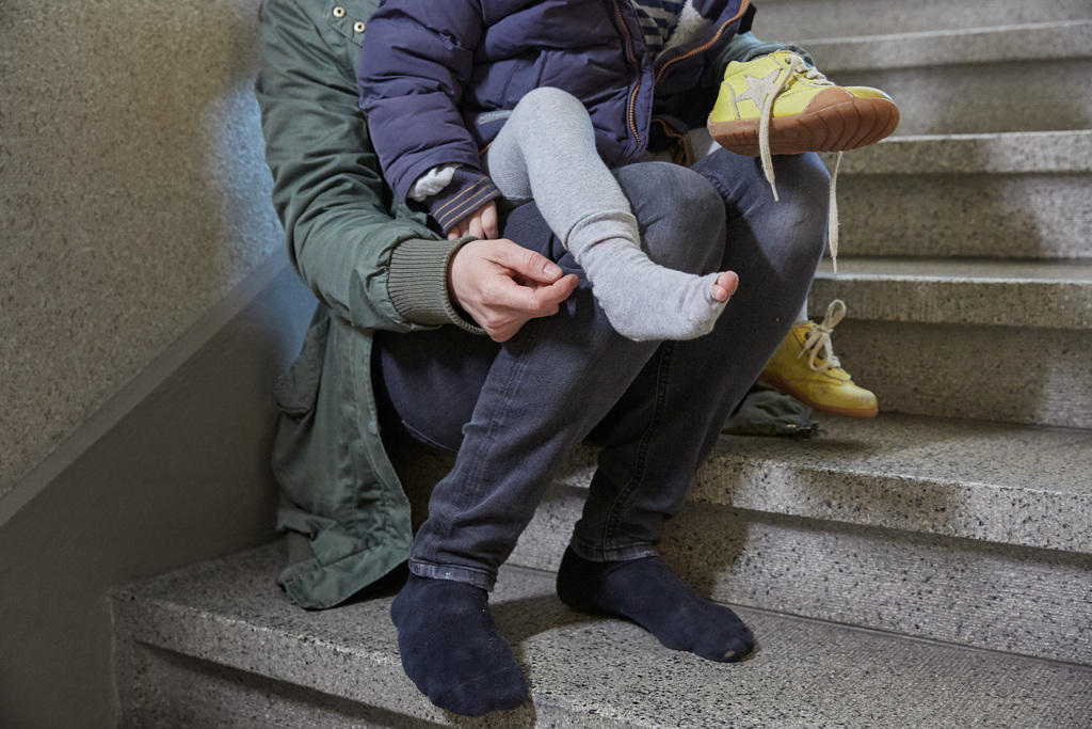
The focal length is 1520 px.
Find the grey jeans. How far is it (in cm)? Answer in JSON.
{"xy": [608, 369], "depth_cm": 153.4}
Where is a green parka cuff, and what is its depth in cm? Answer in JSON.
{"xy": [426, 283], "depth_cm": 155.2}
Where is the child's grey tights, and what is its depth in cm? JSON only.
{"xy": [595, 219], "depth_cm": 147.3}
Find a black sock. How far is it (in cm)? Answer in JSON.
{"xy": [653, 605], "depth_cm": 165.7}
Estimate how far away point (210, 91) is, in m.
1.888
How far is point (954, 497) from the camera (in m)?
1.608
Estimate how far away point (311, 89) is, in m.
1.778
